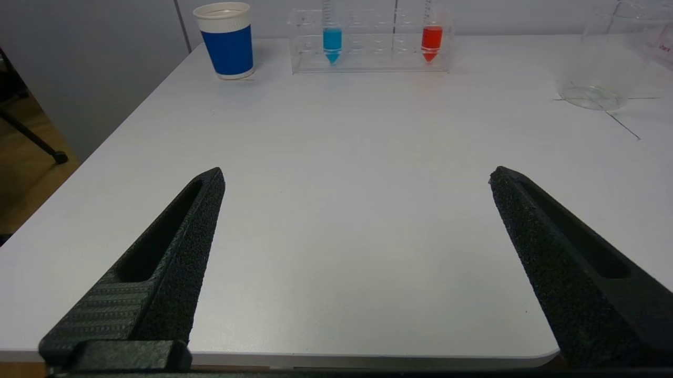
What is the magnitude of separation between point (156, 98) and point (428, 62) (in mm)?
403

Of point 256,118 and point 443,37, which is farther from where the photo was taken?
point 443,37

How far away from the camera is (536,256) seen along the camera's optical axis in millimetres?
93

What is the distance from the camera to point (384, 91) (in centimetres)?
46.8

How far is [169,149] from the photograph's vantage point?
0.378 metres

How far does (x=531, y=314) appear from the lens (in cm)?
21.9

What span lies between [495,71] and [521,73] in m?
0.039

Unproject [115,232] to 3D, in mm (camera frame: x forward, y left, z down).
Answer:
(288, 186, 39)

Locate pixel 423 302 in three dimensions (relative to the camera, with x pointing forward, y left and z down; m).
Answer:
(0.228, -0.061, 0.078)

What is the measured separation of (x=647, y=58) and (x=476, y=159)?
24.1cm

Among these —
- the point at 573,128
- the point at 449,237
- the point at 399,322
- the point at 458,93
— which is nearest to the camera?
the point at 399,322

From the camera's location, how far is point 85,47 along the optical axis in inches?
28.63

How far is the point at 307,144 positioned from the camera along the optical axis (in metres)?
0.376

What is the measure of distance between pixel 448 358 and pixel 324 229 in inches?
5.10

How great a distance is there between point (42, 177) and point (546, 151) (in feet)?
6.177

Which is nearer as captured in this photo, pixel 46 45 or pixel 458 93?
pixel 458 93

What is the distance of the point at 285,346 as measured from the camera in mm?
209

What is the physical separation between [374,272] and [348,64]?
1.248ft

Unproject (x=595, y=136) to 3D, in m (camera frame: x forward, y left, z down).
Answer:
(0.374, -0.292, -0.056)

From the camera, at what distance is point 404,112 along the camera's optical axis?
0.426 metres

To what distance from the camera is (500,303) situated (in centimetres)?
22.5

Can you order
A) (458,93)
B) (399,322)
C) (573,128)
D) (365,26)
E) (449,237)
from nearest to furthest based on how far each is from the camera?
(399,322)
(449,237)
(573,128)
(458,93)
(365,26)

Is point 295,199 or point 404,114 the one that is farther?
point 404,114
